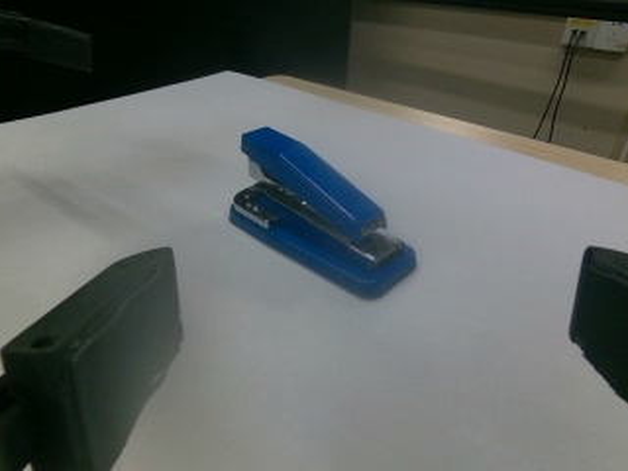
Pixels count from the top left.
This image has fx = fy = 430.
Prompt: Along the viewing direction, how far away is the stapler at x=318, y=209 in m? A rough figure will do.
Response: 0.25 m

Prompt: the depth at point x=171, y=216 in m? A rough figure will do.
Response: 0.31 m

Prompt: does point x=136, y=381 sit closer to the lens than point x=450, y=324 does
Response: yes

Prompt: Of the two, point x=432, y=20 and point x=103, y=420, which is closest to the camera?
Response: point x=103, y=420

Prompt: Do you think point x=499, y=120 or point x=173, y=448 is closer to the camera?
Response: point x=173, y=448

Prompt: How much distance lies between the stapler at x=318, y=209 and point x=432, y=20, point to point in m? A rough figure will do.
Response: 1.44 m

